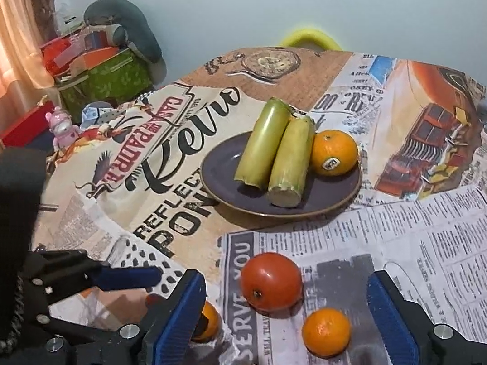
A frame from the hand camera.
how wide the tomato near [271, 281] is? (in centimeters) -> Around 4.8 centimeters, I'd say.
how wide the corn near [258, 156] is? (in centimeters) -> Around 3.4 centimeters, I'd say.
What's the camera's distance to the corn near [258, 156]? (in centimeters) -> The corn near [258, 156] sits about 30.2 centimeters away.
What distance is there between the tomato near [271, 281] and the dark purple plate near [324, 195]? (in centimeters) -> 13.7 centimeters
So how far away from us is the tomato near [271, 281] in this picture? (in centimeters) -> Around 20.5 centimeters.
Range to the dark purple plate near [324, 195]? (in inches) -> About 12.2 inches from the camera.
